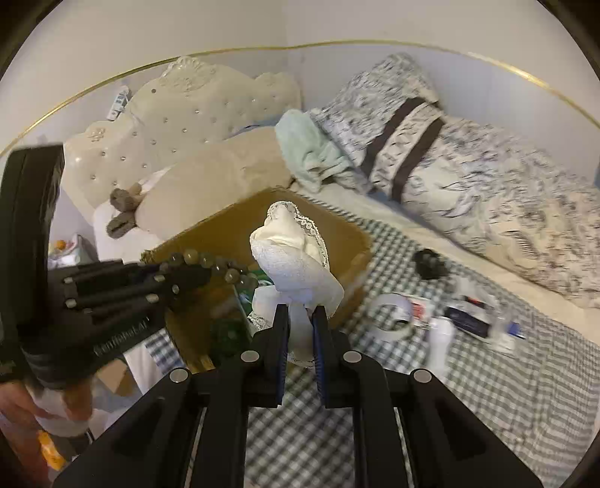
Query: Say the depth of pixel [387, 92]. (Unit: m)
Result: 0.564
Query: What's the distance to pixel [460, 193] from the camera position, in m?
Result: 0.413
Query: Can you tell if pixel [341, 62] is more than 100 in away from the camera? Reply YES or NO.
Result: NO
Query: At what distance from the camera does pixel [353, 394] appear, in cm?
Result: 6.3
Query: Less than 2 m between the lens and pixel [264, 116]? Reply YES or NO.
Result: YES
